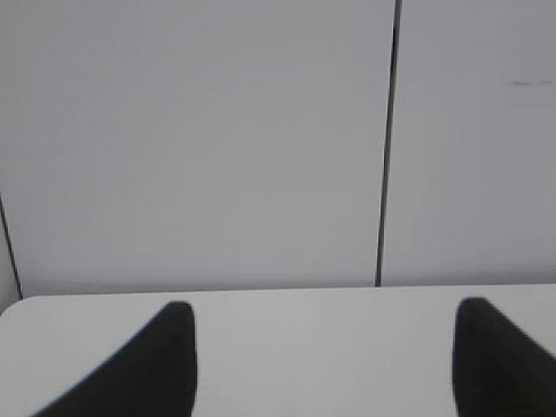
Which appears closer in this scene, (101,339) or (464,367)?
(464,367)

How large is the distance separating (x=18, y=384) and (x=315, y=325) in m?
0.27

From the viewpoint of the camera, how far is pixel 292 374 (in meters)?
0.51

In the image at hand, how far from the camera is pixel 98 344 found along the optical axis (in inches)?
21.94

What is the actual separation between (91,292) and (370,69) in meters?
0.38

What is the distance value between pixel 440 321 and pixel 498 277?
4.68 inches

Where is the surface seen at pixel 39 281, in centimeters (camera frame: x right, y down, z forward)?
(-24.8, 7.5, 61.7)

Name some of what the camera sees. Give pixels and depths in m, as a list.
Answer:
- bench (325, 314): 0.583 m
- grey panelled wall (177, 103): 0.528 m

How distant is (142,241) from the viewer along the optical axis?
0.60m

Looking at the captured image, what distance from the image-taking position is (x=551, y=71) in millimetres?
522

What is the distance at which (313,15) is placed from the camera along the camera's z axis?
0.49m

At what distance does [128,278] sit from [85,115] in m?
0.18

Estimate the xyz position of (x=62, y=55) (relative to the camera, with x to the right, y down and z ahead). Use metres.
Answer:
(-0.189, -0.135, 0.505)

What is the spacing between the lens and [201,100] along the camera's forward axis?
526 mm

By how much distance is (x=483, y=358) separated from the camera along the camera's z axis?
0.326ft

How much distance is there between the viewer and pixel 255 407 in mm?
477

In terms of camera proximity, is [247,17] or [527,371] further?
[247,17]
